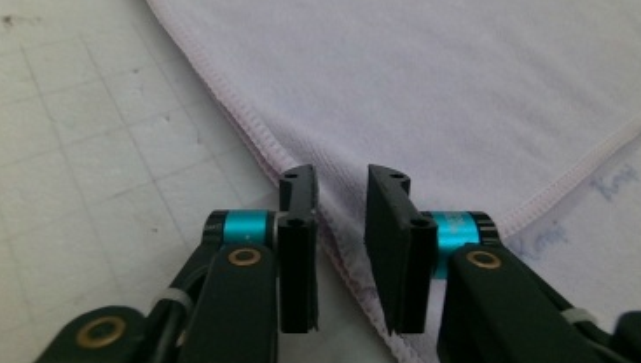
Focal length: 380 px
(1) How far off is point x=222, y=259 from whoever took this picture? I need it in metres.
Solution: 0.067 metres.
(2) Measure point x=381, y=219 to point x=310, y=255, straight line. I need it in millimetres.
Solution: 21 millimetres.
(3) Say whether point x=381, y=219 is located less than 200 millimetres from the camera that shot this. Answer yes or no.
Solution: Yes.
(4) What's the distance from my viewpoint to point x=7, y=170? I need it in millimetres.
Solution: 106 millimetres.
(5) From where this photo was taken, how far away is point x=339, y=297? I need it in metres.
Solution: 0.103 metres.
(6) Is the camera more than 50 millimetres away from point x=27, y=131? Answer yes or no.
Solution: Yes.
